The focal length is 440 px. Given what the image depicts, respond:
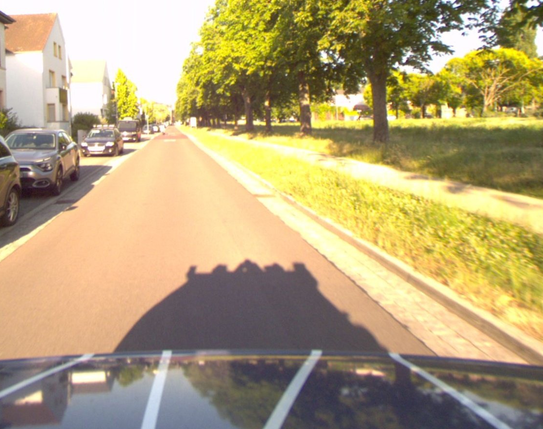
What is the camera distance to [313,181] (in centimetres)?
1073

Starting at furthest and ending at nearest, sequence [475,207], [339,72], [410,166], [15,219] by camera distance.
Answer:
[339,72]
[410,166]
[475,207]
[15,219]

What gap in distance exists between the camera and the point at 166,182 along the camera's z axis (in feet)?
39.5

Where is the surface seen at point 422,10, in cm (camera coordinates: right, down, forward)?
(450, -635, 1424)

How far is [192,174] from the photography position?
44.5 ft

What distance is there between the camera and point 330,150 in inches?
740

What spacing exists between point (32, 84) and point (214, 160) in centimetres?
2154

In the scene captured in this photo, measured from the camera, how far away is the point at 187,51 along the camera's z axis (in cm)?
4419

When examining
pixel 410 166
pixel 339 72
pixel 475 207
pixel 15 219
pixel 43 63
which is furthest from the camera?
pixel 43 63

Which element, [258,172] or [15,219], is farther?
[258,172]

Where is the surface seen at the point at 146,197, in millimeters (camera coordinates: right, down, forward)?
(-2884, -338, 9730)

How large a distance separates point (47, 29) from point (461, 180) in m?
34.1

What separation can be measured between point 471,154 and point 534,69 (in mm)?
56305

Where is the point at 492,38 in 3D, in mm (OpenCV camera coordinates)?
(6863, -5793, 15561)

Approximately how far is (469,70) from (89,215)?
61874mm

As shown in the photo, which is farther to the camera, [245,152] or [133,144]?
[133,144]

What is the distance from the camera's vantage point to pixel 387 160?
14.1m

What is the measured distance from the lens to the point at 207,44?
4167 centimetres

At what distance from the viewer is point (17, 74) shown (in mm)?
29733

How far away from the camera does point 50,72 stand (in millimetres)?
31921

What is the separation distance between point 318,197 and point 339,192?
1.80 feet

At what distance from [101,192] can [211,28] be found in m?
35.2

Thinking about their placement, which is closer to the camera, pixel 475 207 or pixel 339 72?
pixel 475 207
